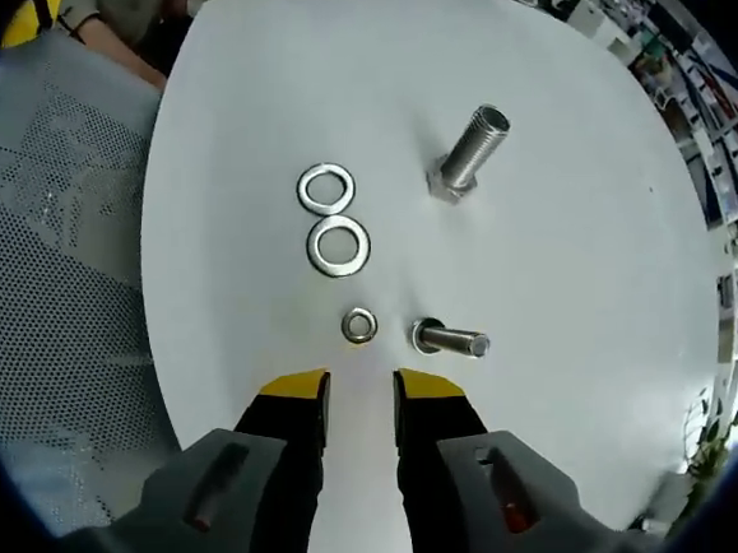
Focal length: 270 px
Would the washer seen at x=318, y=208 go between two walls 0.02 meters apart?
No
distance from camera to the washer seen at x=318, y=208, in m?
0.156
